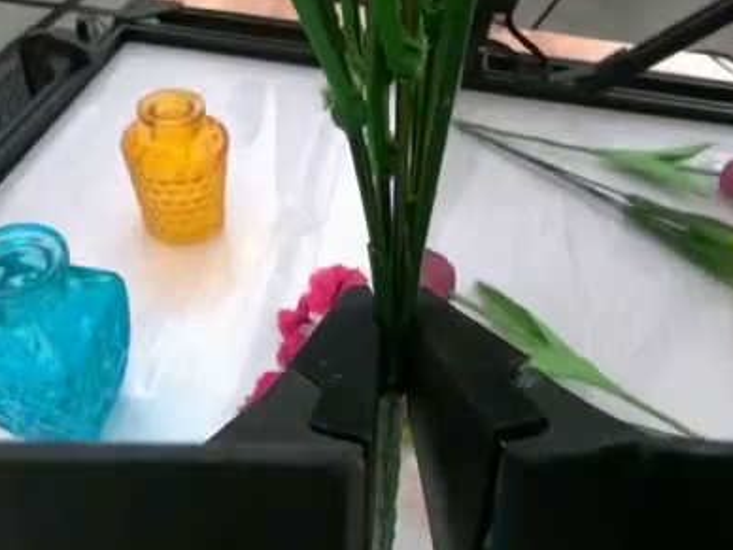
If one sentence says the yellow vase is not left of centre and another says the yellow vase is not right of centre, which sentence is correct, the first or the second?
The second

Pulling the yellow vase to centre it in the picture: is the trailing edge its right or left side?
Left

